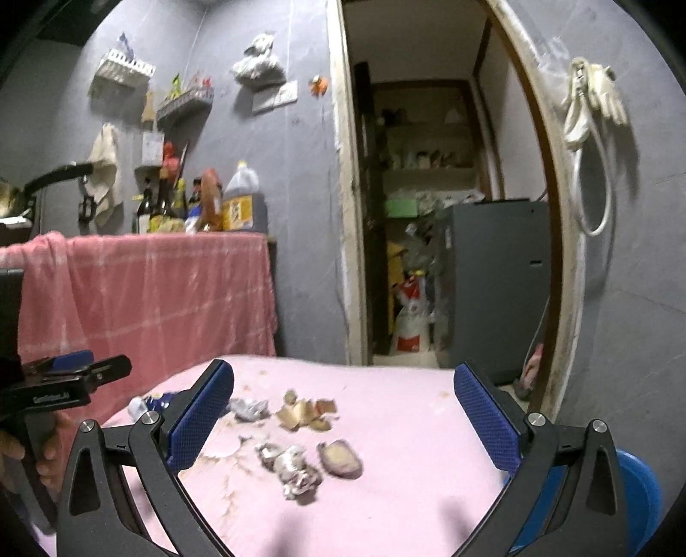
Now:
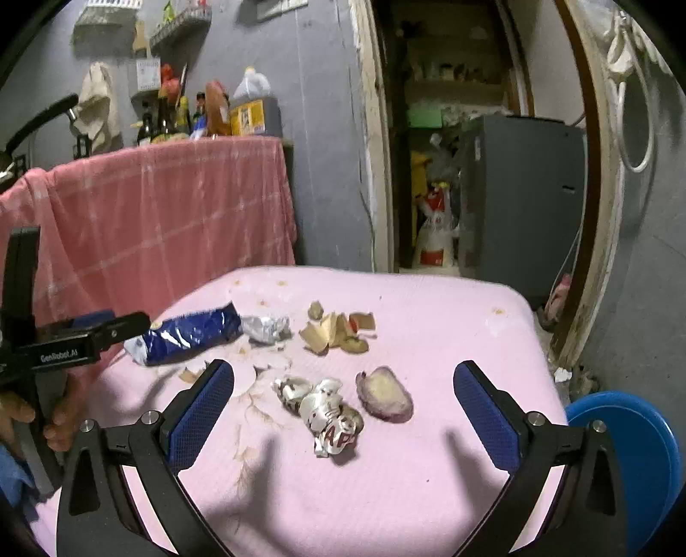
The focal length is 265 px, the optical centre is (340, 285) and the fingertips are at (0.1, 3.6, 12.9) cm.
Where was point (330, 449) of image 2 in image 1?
[295, 491]
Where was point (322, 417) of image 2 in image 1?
[290, 470]
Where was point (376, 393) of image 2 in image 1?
[332, 457]
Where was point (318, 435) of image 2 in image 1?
[286, 483]
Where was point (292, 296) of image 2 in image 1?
[271, 384]
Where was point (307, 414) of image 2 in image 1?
[279, 469]
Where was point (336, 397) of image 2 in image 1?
[301, 457]
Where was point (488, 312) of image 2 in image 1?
[435, 396]
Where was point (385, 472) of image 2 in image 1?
[337, 511]
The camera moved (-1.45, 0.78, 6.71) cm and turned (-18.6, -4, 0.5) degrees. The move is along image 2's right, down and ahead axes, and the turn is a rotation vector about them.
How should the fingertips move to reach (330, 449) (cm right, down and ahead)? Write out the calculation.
Match in image 1: (295, 491)
Lens distortion: too large to triangulate
Depth by eye ≈ 11.9 cm
Right of the camera ≈ -0.5 cm
Down from the camera ≈ 8.6 cm
From the fingertips = (right, down, depth) - fingertips = (-0.5, 8.6, 11.9) - (0.1, 3.6, 12.9) = (-0.6, 5.0, -1.0) cm
Between the fingers? no
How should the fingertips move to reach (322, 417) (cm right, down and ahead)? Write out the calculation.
Match in image 1: (290, 470)
Lens distortion: too large to triangulate
Depth by eye ≈ 13.0 cm
Right of the camera ≈ -1.0 cm
Down from the camera ≈ 7.1 cm
From the fingertips = (right, down, depth) - fingertips = (-1.0, 7.1, 13.0) - (0.1, 3.6, 12.9) = (-1.1, 3.5, 0.1) cm
Between the fingers? no
